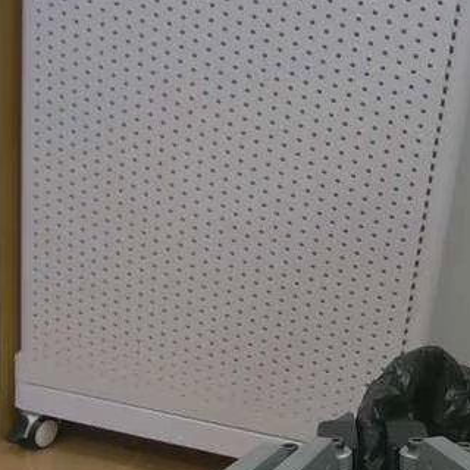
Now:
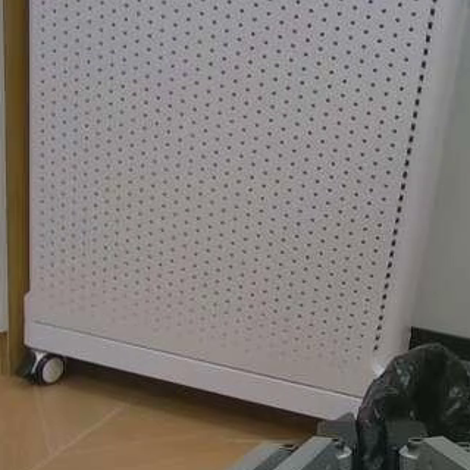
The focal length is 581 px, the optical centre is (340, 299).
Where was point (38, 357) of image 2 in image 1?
[31, 420]
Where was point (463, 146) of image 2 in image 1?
[463, 185]
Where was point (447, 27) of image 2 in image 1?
[463, 78]
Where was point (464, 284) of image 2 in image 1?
[468, 324]
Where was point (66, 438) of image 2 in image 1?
out of view
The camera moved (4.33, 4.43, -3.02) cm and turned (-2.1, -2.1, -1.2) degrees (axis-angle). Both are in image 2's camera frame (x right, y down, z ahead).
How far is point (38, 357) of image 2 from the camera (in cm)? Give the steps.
In image 1: (31, 420)
Lens distortion: small
Without the rotation = (31, 420) rotated by (2.1, 2.1, 1.2) degrees = (58, 390)
Parallax in y = 390 - 357 = 33 px
Pixels from centre = 390 - 299 = 91 px
Depth = (focal length * move down - pixels from centre * move ahead) / parallax = (581 * 4.43 - 91 * (-3.02)) / 33 = (2573.83 - (-274.82)) / 33 = 2848.65 / 33 = 86.3 cm
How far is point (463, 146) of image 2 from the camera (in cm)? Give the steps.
In image 1: (463, 185)
Lens distortion: small
Without the rotation = (463, 185) rotated by (2.1, 2.1, 1.2) degrees = (489, 165)
Parallax in x = 489 - 463 = 26 px
Pixels from centre = 489 - 340 = 149 px
Depth = (focal length * move right - pixels from centre * move ahead) / parallax = (581 * 4.33 - 149 * (-3.02)) / 26 = (2515.73 - (-449.98)) / 26 = 2965.71 / 26 = 114.1 cm
